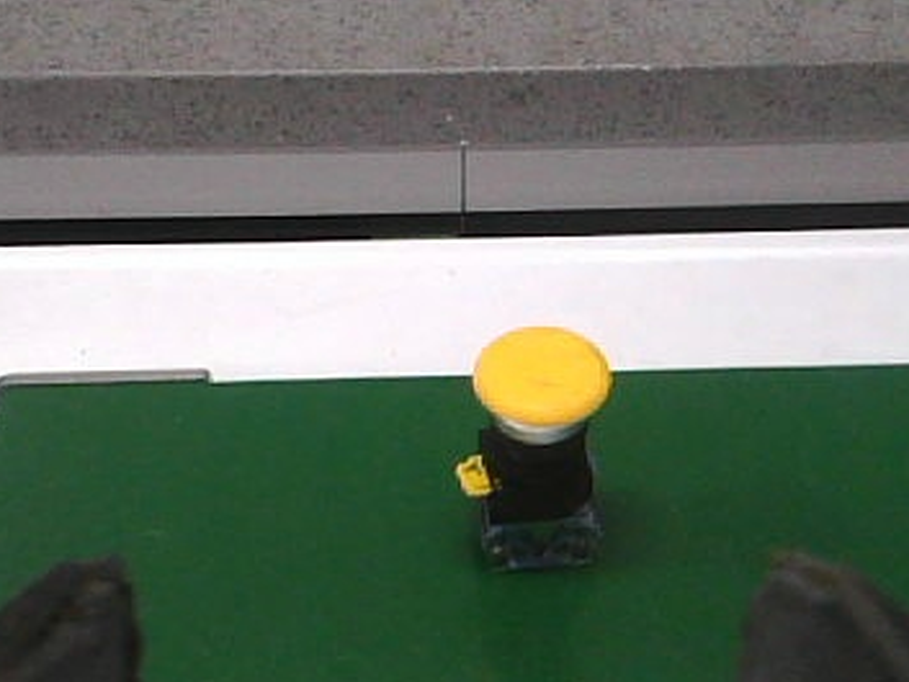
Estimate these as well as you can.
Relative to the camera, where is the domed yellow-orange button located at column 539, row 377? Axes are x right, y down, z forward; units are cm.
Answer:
(2.7, 0.7, 35.4)
